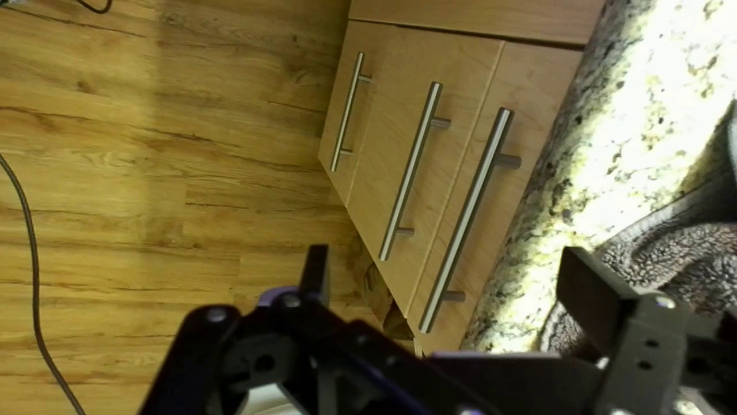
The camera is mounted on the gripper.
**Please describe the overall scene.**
The view looks down past a black gripper at light wooden drawers with long metal bar handles. A speckled stone countertop with a grey, fluffy cloth lies to the right, and a wood-patterned floor with a dark cable lies to the left.

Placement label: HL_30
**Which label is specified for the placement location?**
The specified placement label is HL_30.

**which is nearer, point (72, 245) or point (232, 322)**
Going with point (232, 322).

**Report the depth value at the flush-looking drawer seen at (500, 196).**
Close to 35.4 cm.

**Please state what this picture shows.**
The picture shows a black gripper near a speckled countertop and wooden drawers above a wood-patterned floor.

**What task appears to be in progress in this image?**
The specific task is not clear, as the gripper is not visibly holding anything.

